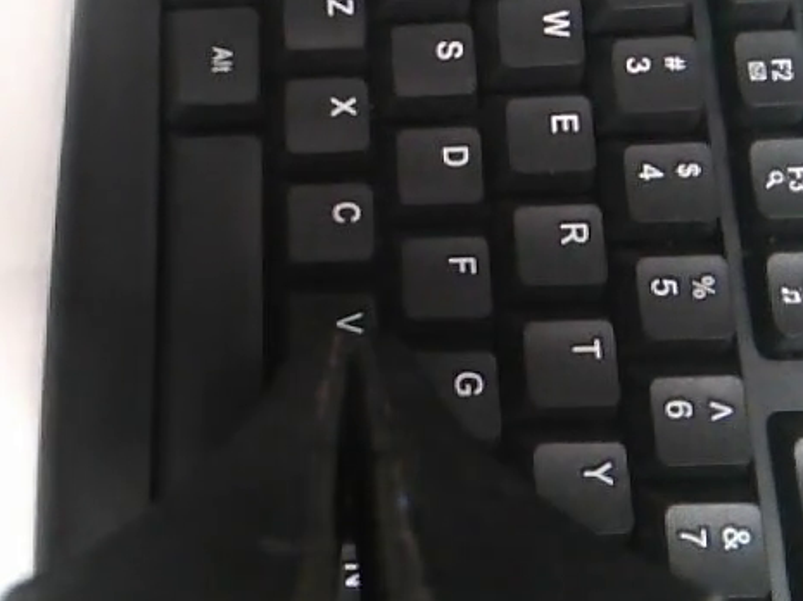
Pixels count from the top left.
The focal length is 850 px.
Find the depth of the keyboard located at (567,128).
14.7 cm
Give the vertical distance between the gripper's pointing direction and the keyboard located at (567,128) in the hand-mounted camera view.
3.3 cm up
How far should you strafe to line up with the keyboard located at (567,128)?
3.8 cm to the right
